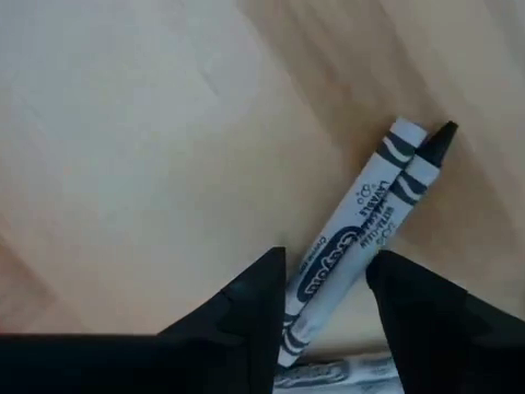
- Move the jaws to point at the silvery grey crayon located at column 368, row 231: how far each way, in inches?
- right 0.4 inches, up 0.5 inches
